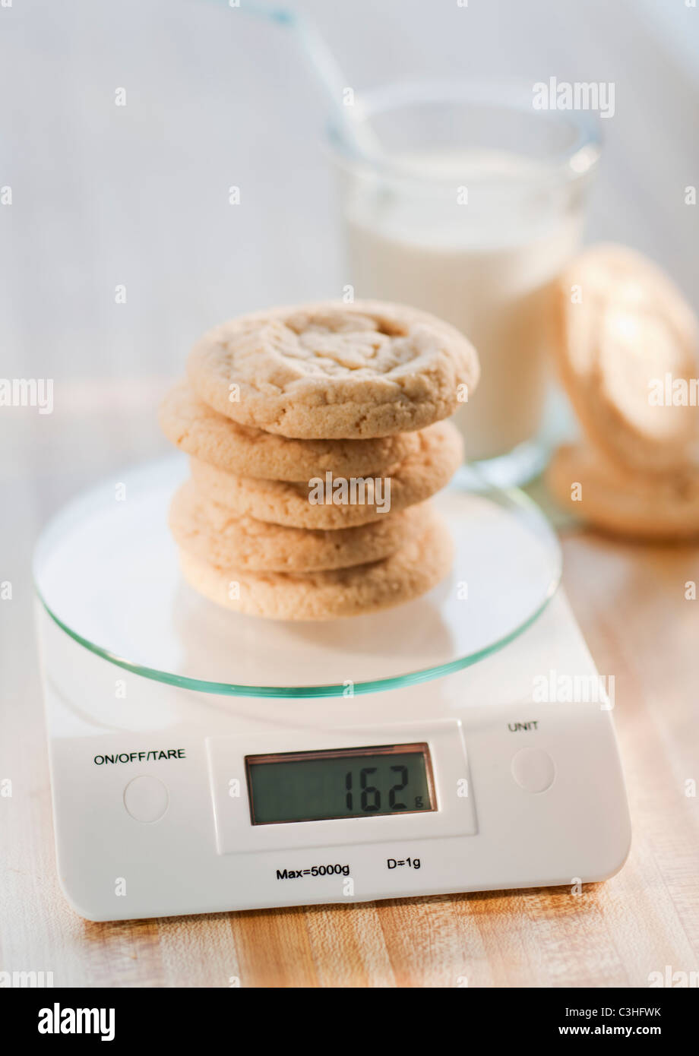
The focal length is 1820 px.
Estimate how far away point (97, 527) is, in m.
0.564
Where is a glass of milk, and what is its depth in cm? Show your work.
Location: (473, 238)
Opposite edges: (438, 86), (527, 479)
Size in the image = sqrt((527 - 438)^2 + (479 - 86)^2) = 403 px
True size ≈ 14.5 cm
Distance from the camera = focal length * true size / size in the image = 1820 * 14.5 / 403 = 65.5 cm
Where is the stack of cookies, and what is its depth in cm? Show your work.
Location: (318, 456)
Opposite edges: (248, 611), (387, 305)
Size in the image = sqrt((387 - 248)^2 + (611 - 305)^2) = 336 px
True size ≈ 9.2 cm
Distance from the camera = focal length * true size / size in the image = 1820 * 9.2 / 336 = 49.8 cm
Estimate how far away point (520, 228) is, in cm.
64.5
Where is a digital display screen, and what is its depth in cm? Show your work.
Location: (340, 784)
Opposite edges: (249, 790), (431, 777)
Size in the image = sqrt((431 - 249)^2 + (790 - 777)^2) = 182 px
True size ≈ 4.9 cm
Distance from the camera = focal length * true size / size in the image = 1820 * 4.9 / 182 = 49.0 cm
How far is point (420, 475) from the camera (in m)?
0.504
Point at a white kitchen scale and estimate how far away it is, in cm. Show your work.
Location: (318, 723)
Opposite edges: (48, 703), (618, 753)
Size in the image = sqrt((618 - 48)^2 + (753 - 703)^2) = 572 px
True size ≈ 15.7 cm
Distance from the camera = focal length * true size / size in the image = 1820 * 15.7 / 572 = 50.0 cm
